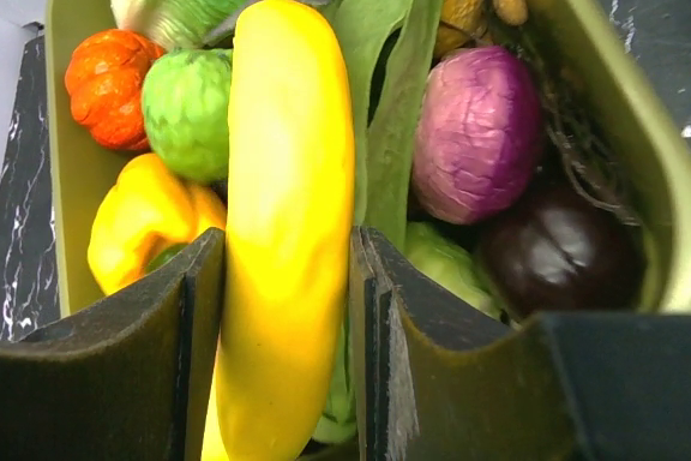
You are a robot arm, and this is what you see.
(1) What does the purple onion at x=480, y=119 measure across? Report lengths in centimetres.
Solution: 4.9cm
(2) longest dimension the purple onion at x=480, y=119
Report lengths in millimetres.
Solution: 71mm
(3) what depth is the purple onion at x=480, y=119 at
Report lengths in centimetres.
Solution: 19.8cm
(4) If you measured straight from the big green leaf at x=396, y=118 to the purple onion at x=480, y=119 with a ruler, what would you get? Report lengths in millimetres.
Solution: 33mm
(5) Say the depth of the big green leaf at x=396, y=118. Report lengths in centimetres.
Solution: 21.2cm
